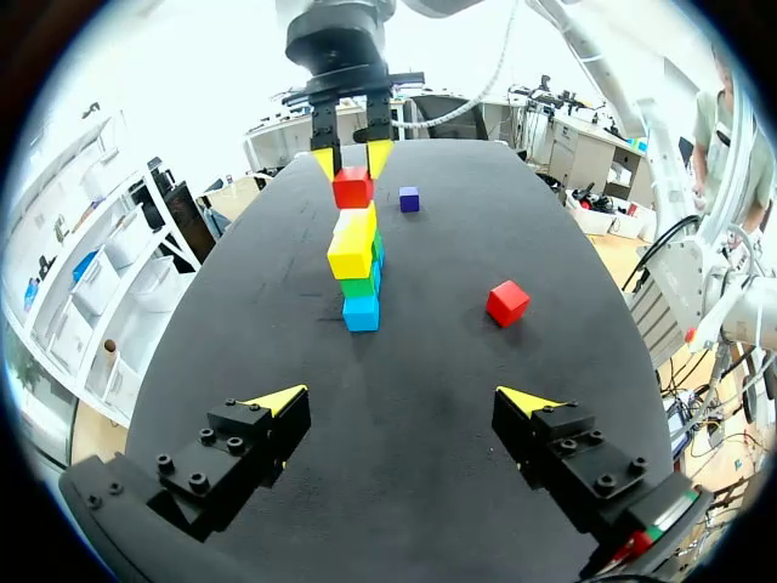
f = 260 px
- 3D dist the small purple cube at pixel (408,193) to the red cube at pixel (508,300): 240 millimeters
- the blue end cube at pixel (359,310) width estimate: 35 millimeters
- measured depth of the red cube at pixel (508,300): 232 millimeters
